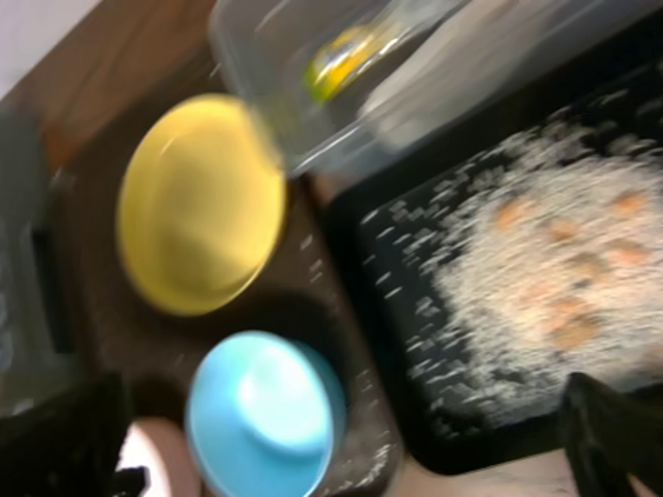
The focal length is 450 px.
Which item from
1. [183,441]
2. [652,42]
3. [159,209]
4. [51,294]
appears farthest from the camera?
[51,294]

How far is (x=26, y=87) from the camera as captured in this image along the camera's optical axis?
56.6 centimetres

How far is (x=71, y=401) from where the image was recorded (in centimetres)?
7.7

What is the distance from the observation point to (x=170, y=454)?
1.195 ft

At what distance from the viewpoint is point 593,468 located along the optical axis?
3.28 inches

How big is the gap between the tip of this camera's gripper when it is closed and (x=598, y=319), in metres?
0.224

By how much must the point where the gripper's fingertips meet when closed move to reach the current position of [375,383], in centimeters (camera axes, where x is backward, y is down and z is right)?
(-20.8, 5.6, 2.8)

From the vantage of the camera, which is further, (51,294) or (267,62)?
(51,294)

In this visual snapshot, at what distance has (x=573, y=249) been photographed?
266mm

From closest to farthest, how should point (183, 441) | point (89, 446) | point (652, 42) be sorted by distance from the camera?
1. point (89, 446)
2. point (652, 42)
3. point (183, 441)

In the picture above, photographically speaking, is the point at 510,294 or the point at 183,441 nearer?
the point at 510,294

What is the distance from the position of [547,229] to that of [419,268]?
0.085 metres

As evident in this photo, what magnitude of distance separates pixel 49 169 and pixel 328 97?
385 mm

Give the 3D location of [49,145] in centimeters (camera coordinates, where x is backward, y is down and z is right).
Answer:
(-53.4, -12.2, -33.5)

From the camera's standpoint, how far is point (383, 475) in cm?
31.1

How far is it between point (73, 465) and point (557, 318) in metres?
0.261

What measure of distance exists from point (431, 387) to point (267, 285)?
151 millimetres

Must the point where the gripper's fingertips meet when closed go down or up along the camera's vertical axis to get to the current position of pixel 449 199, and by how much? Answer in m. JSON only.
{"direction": "up", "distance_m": 0.068}

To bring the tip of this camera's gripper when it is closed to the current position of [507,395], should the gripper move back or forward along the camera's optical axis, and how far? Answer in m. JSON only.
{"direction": "forward", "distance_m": 0.184}

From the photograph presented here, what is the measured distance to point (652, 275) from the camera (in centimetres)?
24.7

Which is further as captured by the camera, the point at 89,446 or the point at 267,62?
the point at 267,62

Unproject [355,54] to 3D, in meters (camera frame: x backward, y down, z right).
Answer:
(-0.313, -0.136, 0.017)

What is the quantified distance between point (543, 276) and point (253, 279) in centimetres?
21.8

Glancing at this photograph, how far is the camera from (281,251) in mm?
364

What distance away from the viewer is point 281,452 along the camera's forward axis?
34.7 centimetres

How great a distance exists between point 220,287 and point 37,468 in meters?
0.322

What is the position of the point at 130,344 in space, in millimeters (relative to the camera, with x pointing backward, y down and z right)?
(-437, 93, -195)
